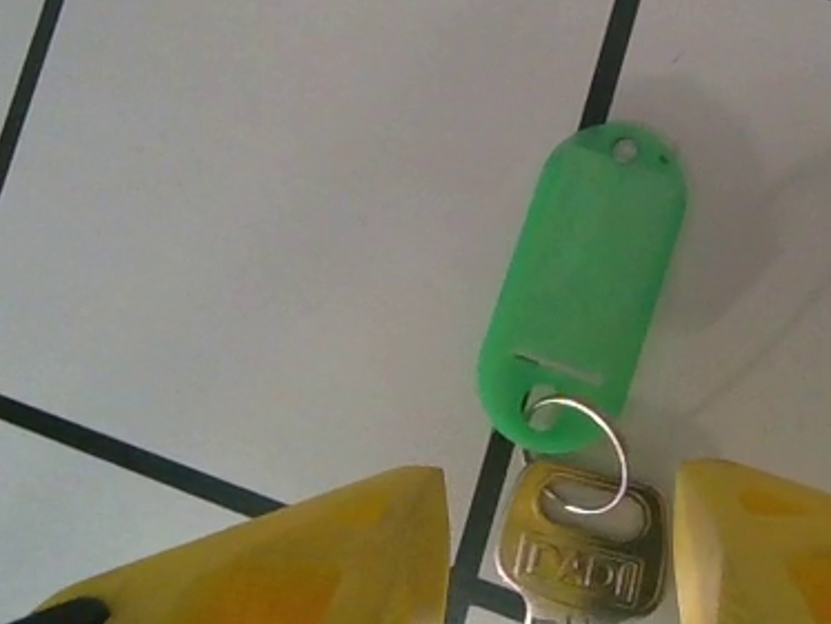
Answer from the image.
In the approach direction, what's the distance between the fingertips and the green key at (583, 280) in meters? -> 0.034 m.
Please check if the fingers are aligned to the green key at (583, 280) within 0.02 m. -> Yes.
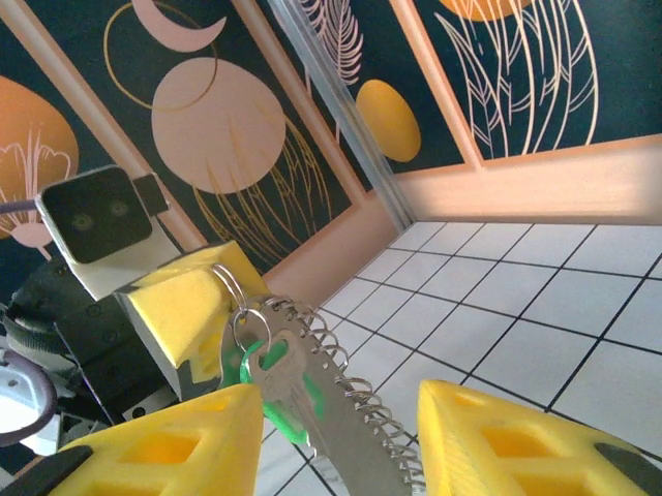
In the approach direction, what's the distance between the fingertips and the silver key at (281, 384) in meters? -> 0.043 m.
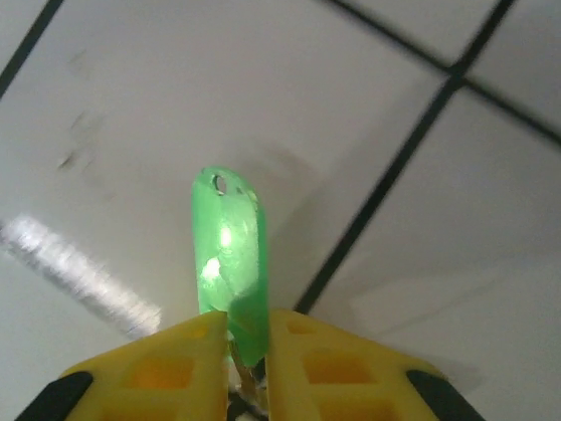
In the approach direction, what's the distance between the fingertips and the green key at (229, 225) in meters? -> 0.006 m.
